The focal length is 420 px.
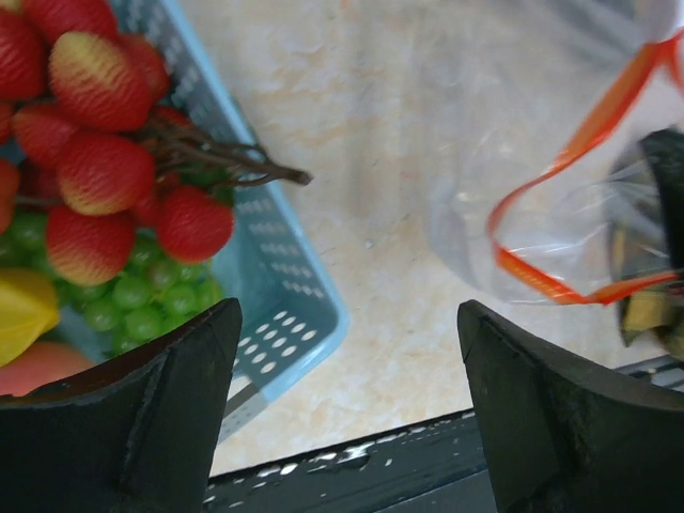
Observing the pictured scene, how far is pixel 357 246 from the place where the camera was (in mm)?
337

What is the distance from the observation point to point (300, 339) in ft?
0.81

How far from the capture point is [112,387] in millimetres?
75

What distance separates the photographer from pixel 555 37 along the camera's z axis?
428mm

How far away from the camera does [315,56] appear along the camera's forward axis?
0.31m

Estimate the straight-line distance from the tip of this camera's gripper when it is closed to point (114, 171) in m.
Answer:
0.12

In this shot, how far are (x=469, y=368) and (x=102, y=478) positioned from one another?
0.346ft

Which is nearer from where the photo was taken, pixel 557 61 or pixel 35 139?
pixel 35 139

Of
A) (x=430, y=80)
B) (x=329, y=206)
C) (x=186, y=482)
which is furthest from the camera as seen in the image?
(x=430, y=80)

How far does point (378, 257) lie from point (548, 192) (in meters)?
0.22

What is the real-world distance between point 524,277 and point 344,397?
0.18 m

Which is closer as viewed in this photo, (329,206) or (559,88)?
(329,206)

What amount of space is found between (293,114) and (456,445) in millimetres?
335

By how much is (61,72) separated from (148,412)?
0.14m

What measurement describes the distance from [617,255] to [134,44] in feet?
1.74

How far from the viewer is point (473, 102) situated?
38.4 cm

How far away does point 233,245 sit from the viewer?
28.7 cm

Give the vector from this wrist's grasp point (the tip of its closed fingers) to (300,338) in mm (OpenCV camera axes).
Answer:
(-29, 29, 99)

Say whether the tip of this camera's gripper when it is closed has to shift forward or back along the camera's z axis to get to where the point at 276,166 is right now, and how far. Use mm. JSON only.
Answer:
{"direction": "forward", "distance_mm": 45}

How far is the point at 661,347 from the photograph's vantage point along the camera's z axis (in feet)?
1.88

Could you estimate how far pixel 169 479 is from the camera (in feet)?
0.30

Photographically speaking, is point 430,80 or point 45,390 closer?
point 45,390

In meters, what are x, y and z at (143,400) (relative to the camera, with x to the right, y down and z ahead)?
(-0.040, 0.028, 0.082)

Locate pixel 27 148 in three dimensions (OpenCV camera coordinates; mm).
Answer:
(-146, -50, 188)

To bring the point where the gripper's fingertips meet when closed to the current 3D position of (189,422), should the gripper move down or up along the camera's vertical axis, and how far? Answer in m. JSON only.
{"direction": "down", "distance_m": 0.023}

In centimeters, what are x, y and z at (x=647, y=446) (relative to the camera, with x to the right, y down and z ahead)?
(4.0, 2.5, 5.5)

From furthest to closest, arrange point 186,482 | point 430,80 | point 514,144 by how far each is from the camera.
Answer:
point 514,144 → point 430,80 → point 186,482
